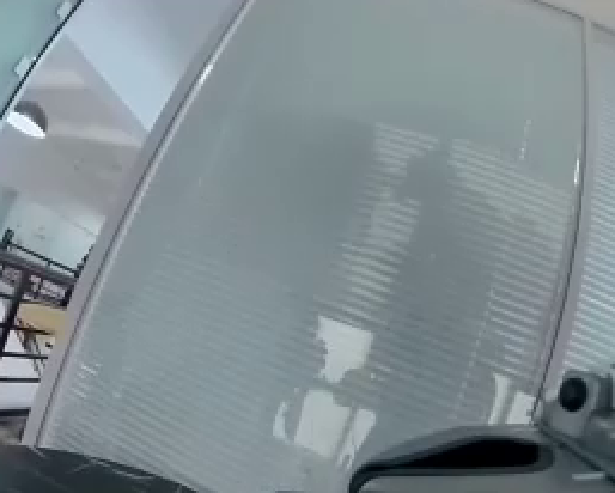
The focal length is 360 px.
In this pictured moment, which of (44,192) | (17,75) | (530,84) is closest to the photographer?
(530,84)

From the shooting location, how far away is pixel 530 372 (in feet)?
2.28

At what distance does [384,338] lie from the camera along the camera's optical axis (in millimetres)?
756

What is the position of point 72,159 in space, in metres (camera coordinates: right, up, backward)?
(-2.467, 1.035, -3.480)

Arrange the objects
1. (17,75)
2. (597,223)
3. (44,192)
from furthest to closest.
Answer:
1. (44,192)
2. (17,75)
3. (597,223)

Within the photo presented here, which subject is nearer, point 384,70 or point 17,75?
point 384,70

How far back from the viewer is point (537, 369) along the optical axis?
693 mm

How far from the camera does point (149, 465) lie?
27.61 inches

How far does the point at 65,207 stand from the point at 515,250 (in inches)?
174.21

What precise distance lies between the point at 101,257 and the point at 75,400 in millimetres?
390

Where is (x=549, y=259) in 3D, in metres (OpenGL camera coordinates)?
(0.563, -0.011, -0.777)

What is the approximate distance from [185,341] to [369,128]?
70.4cm

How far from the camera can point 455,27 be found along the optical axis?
3.436ft

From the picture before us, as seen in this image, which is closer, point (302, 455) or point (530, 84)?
point (302, 455)

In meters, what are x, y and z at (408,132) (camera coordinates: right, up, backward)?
(0.255, 0.293, -0.924)

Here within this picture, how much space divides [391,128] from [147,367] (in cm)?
85.5

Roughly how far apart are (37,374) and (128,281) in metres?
2.02

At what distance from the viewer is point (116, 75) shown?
200.0 centimetres

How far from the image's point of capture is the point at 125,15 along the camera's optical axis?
1.62 m

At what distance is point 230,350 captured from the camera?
30.70 inches

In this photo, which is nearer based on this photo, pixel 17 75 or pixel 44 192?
pixel 17 75

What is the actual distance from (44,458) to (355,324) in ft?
2.27

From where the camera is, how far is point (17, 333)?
73.35 inches
